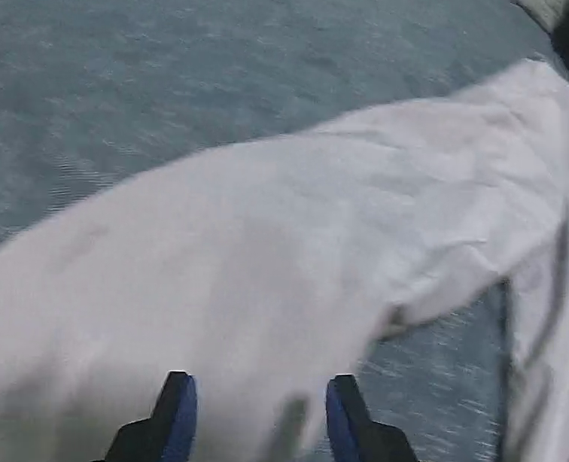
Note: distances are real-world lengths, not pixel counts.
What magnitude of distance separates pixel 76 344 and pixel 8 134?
0.12m

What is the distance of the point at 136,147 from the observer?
0.734ft

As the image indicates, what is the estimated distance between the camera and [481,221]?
0.24m

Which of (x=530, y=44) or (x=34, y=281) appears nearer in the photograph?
(x=34, y=281)

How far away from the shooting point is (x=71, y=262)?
17.1 centimetres

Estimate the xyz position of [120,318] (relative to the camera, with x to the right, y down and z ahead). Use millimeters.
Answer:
(-60, 32, 163)

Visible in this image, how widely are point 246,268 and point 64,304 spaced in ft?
0.24

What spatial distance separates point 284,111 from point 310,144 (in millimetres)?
46

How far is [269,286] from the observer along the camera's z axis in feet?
0.58

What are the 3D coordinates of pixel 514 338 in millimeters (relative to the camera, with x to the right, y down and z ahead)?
(141, 63, 255)

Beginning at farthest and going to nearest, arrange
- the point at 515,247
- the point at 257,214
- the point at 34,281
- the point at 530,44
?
1. the point at 530,44
2. the point at 515,247
3. the point at 257,214
4. the point at 34,281

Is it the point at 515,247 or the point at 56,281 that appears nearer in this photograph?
the point at 56,281

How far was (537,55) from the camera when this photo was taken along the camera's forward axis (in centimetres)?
50.3

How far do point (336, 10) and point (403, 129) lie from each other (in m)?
0.15

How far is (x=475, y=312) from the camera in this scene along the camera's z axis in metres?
0.26

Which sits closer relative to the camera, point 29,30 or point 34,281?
point 34,281

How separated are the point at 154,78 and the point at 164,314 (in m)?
0.15

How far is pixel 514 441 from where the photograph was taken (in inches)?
8.72

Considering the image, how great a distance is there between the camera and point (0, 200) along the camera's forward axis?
0.18 m

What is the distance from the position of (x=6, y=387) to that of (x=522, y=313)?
0.28 m

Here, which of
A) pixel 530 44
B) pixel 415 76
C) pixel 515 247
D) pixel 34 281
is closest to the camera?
pixel 34 281

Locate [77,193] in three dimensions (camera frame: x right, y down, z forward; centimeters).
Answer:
(-9.5, -1.8, 19.9)

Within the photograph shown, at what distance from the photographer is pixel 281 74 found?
0.949ft
